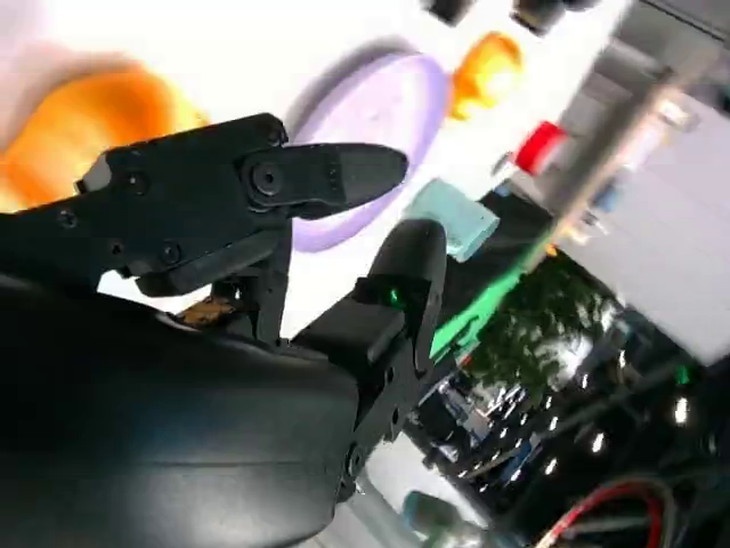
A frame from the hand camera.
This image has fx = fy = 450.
**i need the depth for the spot at pixel <520, 323>
No need to be exact. Use a full sentence.**
Seen from the camera, the spot at pixel <520, 323> lies at a depth of 4.2 m.

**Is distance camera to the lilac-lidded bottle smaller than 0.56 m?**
There isn't a lilac-lidded bottle in this view.

**Find the plate and give the pixel.**
<383, 109>

